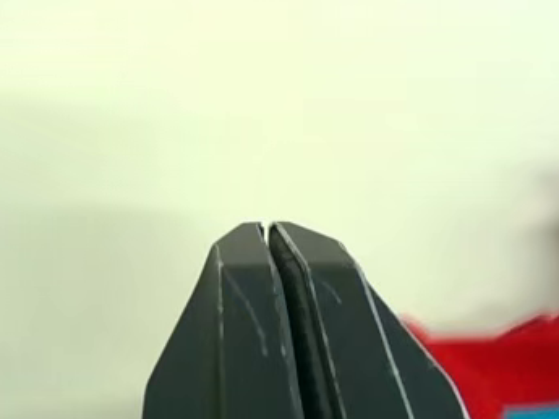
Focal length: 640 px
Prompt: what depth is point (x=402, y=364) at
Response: 6.6 cm

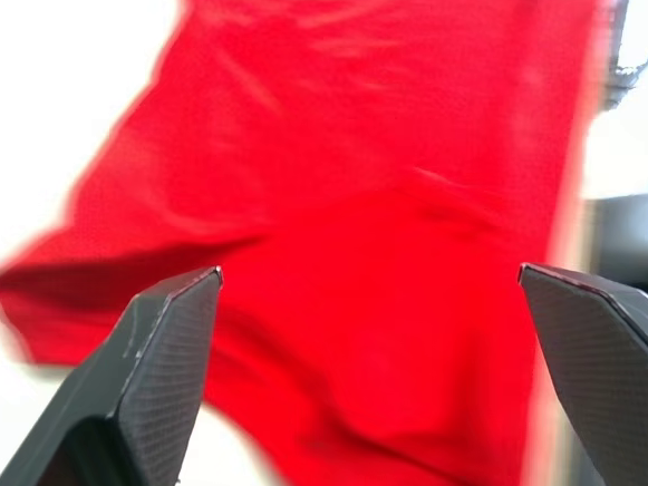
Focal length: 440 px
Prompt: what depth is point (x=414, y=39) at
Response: 28.2 cm

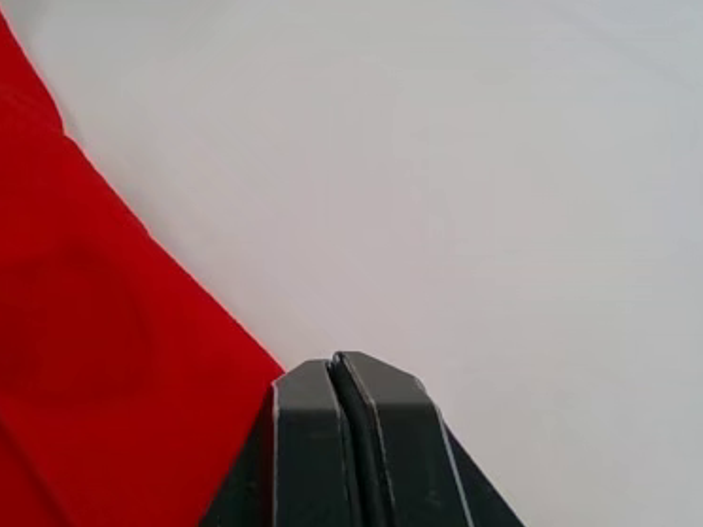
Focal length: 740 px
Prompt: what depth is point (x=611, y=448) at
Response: 11.9 cm

